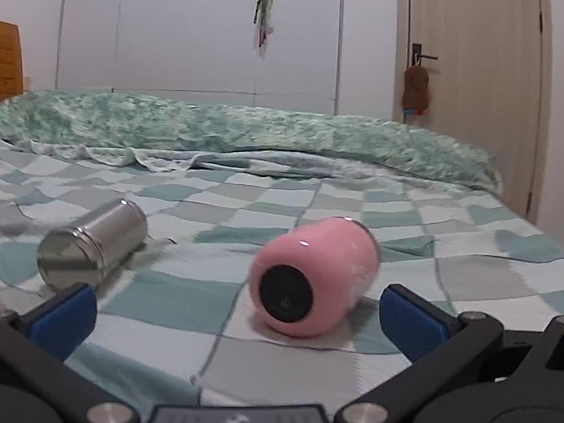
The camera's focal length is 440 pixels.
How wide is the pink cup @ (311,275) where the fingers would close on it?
7.9 centimeters

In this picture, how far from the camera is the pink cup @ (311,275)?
30.3 centimeters

